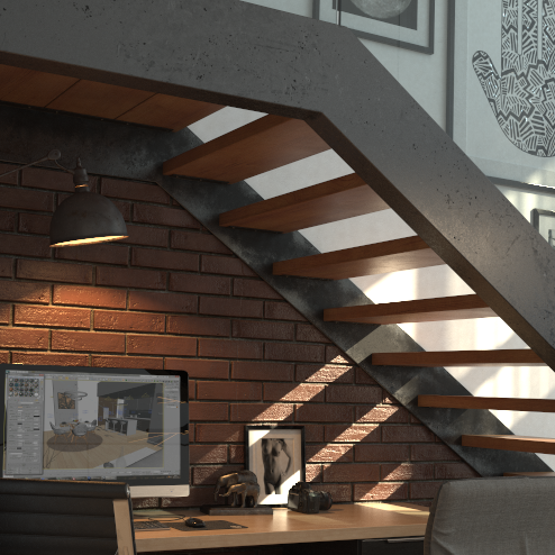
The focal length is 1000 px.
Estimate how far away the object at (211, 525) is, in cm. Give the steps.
Opposite edges: (167, 526), (240, 524)
Real span ~ 25.1 cm
Span in pixels = sqrt((240 - 167)**2 + (526 - 524)**2) = 73 px
Depth = focal length * real span / span in pixels = 1000 * 25.1 / 73 = 343.8 cm
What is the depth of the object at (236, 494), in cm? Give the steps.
Opposite edges: (200, 507), (271, 506)
Real span ~ 27.0 cm
Span in pixels = sqrt((271 - 200)**2 + (507 - 506)**2) = 71 px
Depth = focal length * real span / span in pixels = 1000 * 27.0 / 71 = 380.3 cm
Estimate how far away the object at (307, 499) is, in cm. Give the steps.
Opposite edges: (287, 497), (331, 497)
Real span ~ 17.1 cm
Span in pixels = 331 - 287 = 44 px
Depth = focal length * real span / span in pixels = 1000 * 17.1 / 44 = 388.6 cm
